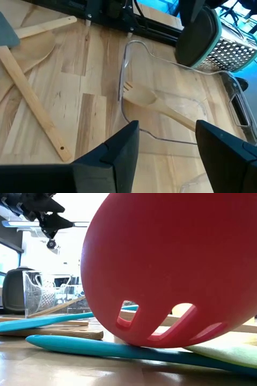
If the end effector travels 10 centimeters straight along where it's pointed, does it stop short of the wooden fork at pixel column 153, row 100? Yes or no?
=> yes
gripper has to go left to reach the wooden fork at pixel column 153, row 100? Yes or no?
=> yes
